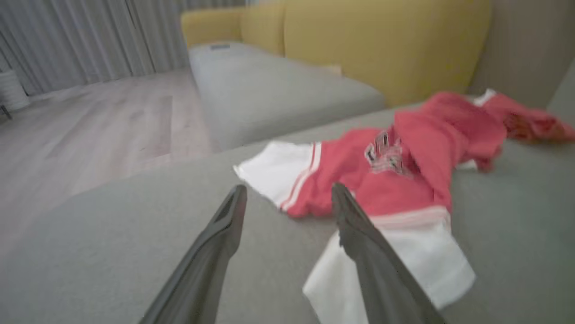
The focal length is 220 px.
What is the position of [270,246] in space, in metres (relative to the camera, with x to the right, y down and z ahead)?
(-0.017, 0.079, 0.230)

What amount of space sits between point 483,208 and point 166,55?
3.787 metres

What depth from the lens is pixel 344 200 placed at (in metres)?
0.093

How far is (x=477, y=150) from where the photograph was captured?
0.296 meters

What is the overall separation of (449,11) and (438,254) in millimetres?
773

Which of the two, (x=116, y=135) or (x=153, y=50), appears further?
(x=153, y=50)

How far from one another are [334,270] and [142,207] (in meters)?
0.272

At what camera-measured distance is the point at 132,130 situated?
1.465 metres

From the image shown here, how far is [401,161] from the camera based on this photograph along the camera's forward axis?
26.6 cm

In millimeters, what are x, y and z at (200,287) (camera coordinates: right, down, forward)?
(-24, 32, 61)

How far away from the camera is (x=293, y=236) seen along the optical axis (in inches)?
9.41

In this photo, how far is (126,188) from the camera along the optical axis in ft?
1.141

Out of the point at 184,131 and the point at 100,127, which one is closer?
the point at 184,131

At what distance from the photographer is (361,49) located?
0.873 meters

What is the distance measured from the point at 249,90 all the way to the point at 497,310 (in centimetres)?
77.6

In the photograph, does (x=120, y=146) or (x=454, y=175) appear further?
(x=120, y=146)

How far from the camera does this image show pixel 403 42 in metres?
0.700

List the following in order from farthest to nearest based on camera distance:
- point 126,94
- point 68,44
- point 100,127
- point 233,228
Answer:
1. point 68,44
2. point 126,94
3. point 100,127
4. point 233,228

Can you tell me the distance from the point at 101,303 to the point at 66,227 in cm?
16.6

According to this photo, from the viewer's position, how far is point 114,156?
3.882 ft

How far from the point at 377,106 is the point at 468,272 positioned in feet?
2.272

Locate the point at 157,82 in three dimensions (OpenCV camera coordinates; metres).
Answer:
(-1.544, -1.065, 2.579)

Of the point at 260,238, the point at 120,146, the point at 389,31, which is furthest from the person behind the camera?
the point at 120,146
